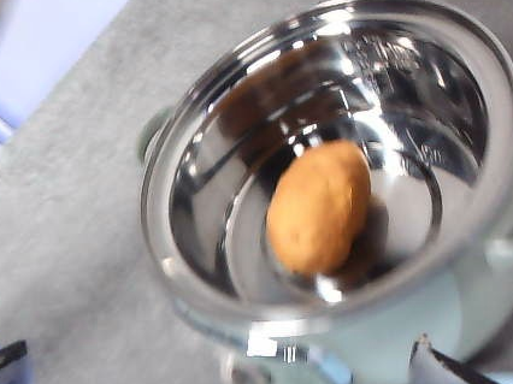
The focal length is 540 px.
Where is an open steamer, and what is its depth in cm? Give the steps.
Location: (408, 313)
Opposite edges: (208, 333), (507, 57)
Span in the image = sqrt((507 - 208)^2 + (333 - 57)^2) = 407 px
Actual span: about 21.5 cm
Distance from the camera = focal length * actual span / span in the image = 540 * 21.5 / 407 = 28.5 cm
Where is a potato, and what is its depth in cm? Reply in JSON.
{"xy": [318, 208], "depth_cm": 34.0}
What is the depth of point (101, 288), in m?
0.541
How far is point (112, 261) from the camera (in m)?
0.552
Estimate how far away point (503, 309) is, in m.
0.316
